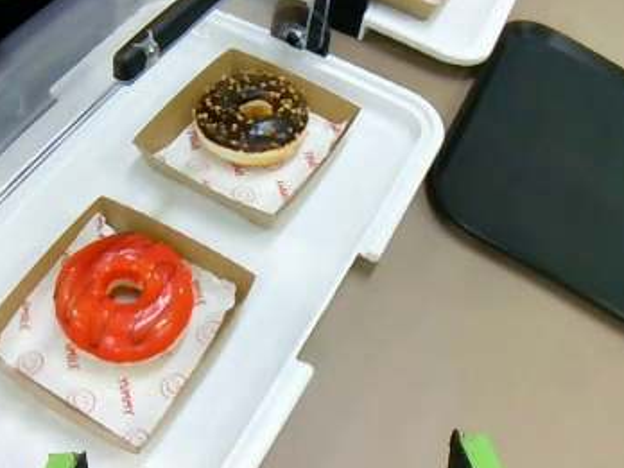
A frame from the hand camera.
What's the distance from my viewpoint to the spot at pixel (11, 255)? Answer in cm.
44.1 centimetres

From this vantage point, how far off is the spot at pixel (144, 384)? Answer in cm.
40.4 centimetres

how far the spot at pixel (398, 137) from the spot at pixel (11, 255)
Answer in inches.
13.4 inches

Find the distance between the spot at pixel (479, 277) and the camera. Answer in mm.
506 millimetres

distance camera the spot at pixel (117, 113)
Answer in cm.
53.4 centimetres

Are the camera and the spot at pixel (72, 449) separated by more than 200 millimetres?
yes

